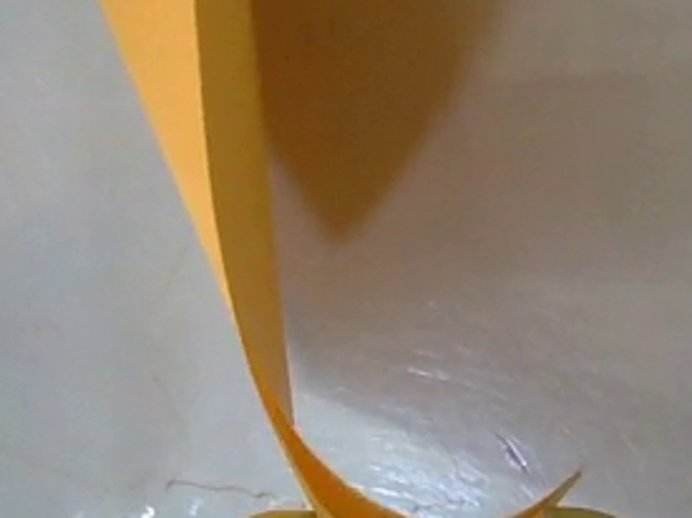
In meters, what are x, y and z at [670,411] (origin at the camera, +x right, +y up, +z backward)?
(0.042, -0.020, -0.126)

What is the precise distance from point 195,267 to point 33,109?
0.135 ft

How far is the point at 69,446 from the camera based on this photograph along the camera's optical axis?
0.263 m

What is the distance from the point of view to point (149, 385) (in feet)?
0.705

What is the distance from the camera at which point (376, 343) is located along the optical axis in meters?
0.157

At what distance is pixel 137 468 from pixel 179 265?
0.084 m

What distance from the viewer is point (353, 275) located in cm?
15.0

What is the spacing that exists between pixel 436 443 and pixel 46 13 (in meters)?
0.094

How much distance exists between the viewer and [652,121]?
10.4cm

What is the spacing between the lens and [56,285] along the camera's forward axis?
215 millimetres

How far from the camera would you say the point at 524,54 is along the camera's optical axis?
109mm

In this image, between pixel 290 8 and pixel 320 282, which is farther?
pixel 320 282

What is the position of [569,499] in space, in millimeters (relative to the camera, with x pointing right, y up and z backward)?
(34, -36, -149)

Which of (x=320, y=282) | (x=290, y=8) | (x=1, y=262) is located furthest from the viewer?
(x=1, y=262)

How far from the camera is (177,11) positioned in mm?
133

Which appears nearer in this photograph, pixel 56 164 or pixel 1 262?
pixel 56 164

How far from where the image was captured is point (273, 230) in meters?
0.152

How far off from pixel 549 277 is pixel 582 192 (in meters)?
0.015

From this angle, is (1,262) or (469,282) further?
(1,262)

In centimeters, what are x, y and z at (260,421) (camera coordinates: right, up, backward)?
(-1.6, -3.1, -19.3)

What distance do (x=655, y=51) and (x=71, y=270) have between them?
0.141 meters

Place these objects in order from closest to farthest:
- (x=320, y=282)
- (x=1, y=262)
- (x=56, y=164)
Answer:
(x=320, y=282), (x=56, y=164), (x=1, y=262)

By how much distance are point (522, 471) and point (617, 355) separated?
0.110 ft
